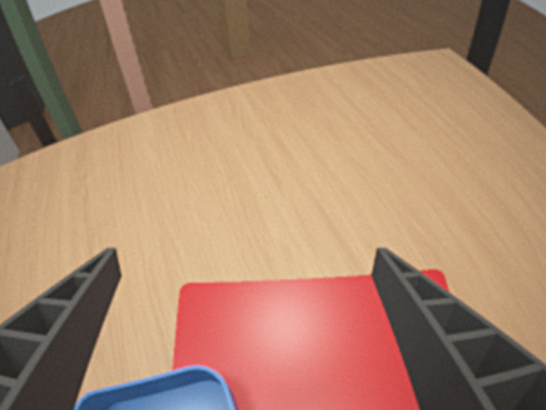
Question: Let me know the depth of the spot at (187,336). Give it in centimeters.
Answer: 33.4

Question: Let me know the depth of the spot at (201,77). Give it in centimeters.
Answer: 190.9

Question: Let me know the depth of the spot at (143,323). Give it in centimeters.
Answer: 34.3

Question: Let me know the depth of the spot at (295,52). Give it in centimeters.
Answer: 206.7

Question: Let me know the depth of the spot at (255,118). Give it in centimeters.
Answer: 54.7

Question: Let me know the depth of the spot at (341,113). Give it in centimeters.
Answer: 55.1

